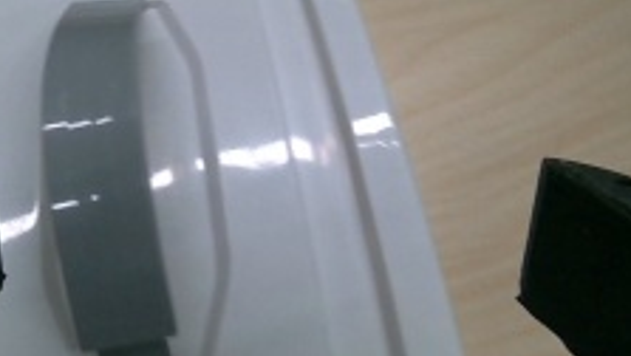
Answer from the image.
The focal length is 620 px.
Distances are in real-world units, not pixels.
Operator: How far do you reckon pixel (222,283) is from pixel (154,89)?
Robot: It's about 0.069 metres.
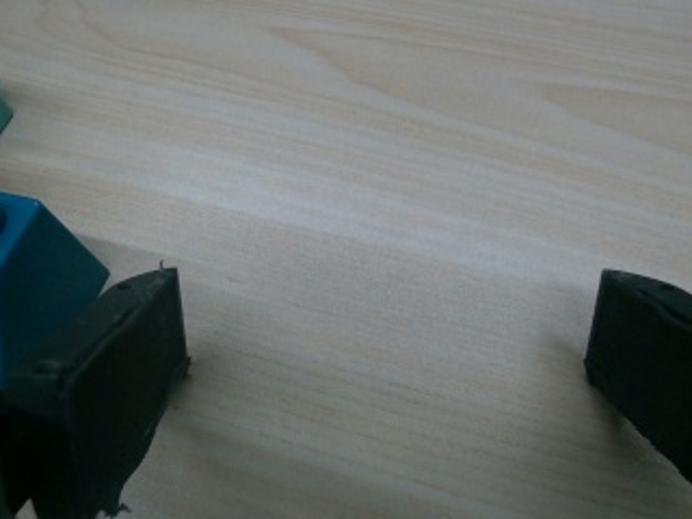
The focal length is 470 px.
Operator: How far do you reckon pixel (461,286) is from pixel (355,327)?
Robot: It's about 0.027 metres.
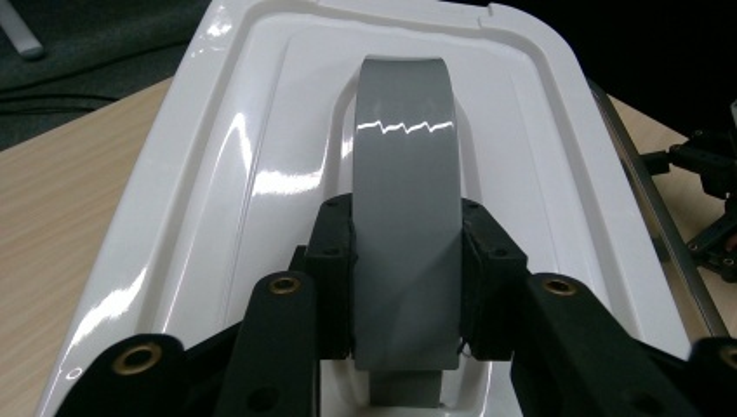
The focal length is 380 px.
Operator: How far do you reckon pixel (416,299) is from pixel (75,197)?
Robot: It's about 0.321 metres.
